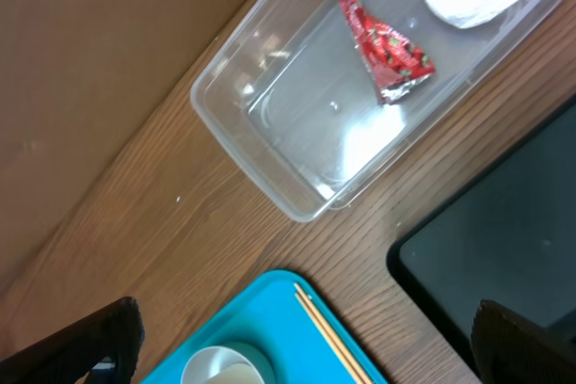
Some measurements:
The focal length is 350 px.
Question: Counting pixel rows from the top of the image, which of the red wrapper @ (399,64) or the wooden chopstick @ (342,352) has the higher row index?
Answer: the wooden chopstick

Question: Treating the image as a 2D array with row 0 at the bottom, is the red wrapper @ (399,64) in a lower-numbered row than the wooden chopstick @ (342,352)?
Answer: no

